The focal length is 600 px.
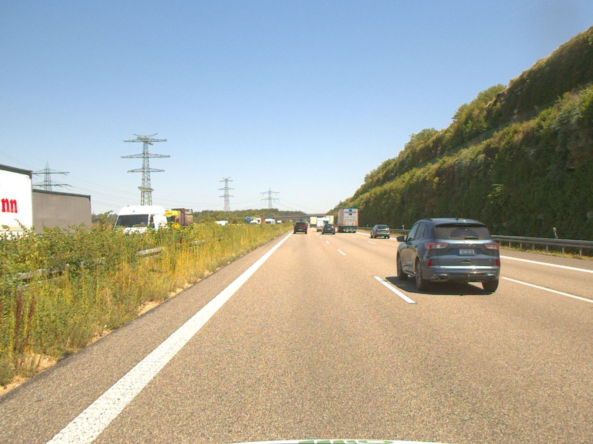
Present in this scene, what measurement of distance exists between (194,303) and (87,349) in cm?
421

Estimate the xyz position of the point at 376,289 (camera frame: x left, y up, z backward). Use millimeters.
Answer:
(-1877, -1511, -13979)

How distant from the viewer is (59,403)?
516 centimetres

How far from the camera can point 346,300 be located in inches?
472

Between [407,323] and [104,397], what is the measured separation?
17.3 feet

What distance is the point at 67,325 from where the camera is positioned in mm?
7351

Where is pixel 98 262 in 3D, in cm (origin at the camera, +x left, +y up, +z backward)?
(384, -74, -1174)

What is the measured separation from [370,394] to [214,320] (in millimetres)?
4440

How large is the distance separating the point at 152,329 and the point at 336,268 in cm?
1219

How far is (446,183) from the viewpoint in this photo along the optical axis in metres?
69.5

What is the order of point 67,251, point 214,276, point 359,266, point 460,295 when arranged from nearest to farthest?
point 67,251 → point 460,295 → point 214,276 → point 359,266

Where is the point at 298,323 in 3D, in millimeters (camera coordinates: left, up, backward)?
(-34, -1487, -9156)

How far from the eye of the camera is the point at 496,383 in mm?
5714

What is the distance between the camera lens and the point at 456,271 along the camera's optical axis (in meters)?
11.8

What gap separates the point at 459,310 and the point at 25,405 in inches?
297

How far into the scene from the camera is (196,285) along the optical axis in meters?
14.5

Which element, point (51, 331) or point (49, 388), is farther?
point (51, 331)

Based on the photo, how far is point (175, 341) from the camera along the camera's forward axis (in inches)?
305

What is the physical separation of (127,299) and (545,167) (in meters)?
36.9

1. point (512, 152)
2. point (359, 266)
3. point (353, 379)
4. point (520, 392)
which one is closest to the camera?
point (520, 392)

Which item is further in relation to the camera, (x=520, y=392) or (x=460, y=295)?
(x=460, y=295)

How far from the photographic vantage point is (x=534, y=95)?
58.7 meters

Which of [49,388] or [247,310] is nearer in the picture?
[49,388]
